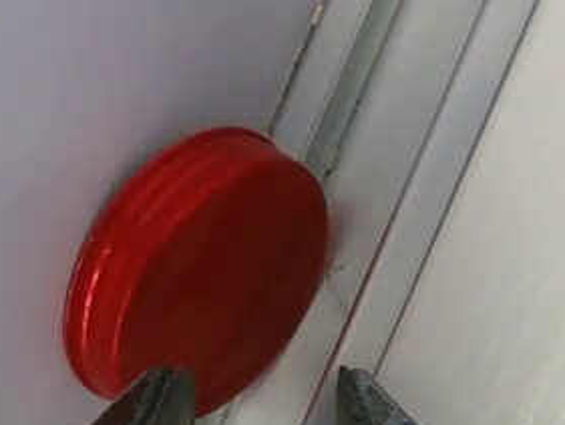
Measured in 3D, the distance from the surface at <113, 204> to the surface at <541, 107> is 7.6 centimetres.
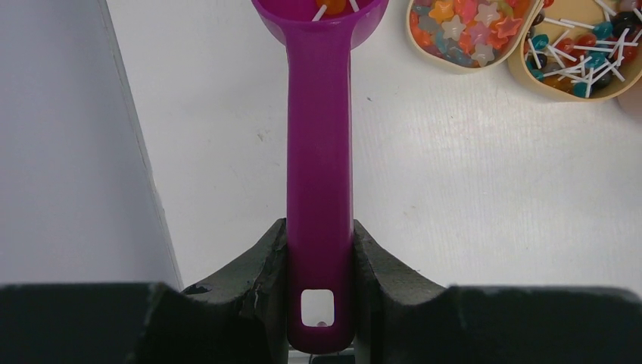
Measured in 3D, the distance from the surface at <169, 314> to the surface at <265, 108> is 37.1 centimetres.
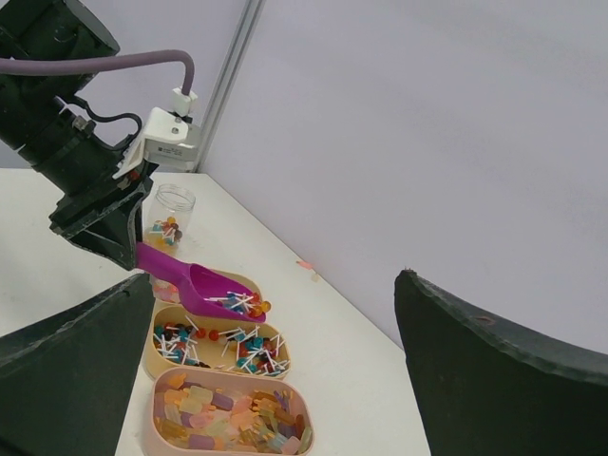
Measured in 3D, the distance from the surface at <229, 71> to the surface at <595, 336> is 89.8 centimetres.
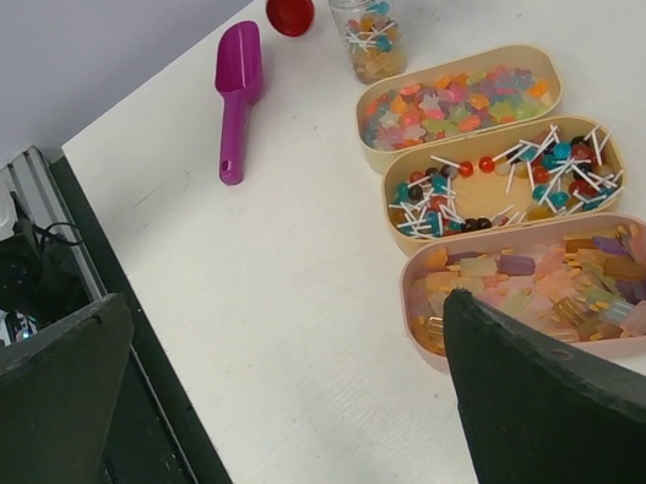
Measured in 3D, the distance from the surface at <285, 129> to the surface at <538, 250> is 31.9 centimetres.
